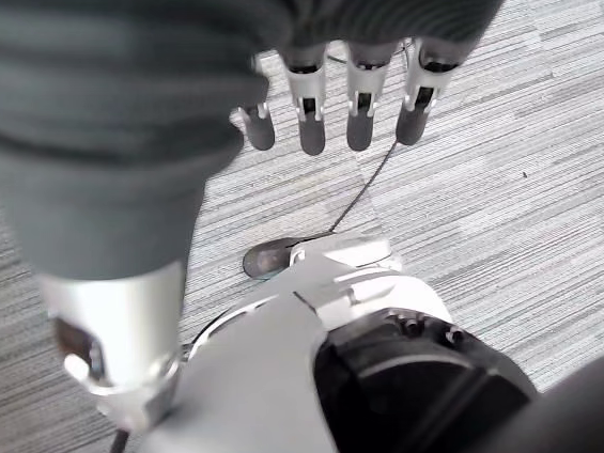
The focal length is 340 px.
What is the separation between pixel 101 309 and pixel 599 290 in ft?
2.834

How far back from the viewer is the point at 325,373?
9.7 centimetres

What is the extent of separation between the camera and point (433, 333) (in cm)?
11.1

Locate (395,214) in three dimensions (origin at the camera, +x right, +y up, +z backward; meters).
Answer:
(0.163, 0.021, -0.593)

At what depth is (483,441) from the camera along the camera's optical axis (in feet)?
0.239

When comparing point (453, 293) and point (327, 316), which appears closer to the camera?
point (327, 316)

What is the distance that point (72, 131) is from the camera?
0.041 metres

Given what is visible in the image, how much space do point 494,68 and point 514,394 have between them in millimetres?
685

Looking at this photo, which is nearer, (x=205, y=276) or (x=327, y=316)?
(x=327, y=316)

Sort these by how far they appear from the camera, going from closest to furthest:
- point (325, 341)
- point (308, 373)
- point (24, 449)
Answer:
point (308, 373)
point (325, 341)
point (24, 449)

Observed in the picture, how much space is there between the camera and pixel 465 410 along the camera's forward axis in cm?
8.8

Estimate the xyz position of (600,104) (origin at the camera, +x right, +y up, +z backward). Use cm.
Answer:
(56.5, 23.1, -65.5)

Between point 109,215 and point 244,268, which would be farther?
point 244,268

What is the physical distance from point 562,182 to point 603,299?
0.808ft

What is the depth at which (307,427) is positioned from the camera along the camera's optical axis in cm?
5.9

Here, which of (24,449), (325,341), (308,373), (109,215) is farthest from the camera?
(24,449)

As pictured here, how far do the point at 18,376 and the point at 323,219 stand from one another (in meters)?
0.517

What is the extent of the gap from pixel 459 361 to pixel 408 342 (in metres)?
0.015

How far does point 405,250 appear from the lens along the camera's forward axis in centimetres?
59.5

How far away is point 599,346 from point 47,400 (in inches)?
38.34

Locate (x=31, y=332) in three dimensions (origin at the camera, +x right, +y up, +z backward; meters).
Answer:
(-0.399, -0.157, -0.490)

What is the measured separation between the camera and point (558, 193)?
641 millimetres

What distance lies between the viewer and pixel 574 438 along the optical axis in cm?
5.3
